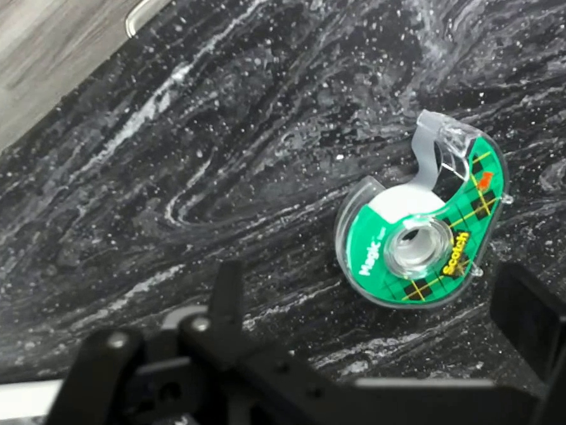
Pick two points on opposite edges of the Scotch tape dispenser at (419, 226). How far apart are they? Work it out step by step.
True size ≈ 9.2 cm
Edges: (361, 292), (495, 144)
Apparent size = √((495 − 361)² + (292 − 144)²) = 200 px
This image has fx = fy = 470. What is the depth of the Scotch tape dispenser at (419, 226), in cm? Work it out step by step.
Depth = focal length × true size / apparent size = 470 × 9.2 / 200 = 21.6 cm
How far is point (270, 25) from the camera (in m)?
0.199
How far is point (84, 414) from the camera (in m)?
0.085
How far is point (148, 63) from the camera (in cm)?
20.1
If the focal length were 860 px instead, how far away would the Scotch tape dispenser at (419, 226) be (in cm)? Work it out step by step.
Depth = focal length × true size / apparent size = 860 × 9.2 / 200 = 39.6 cm
